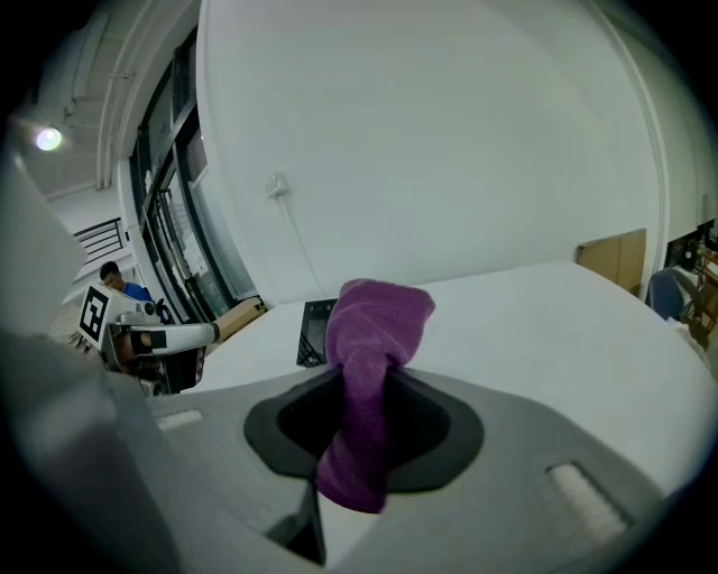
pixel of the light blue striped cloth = can't see any light blue striped cloth
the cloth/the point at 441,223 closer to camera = the cloth
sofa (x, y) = not in frame
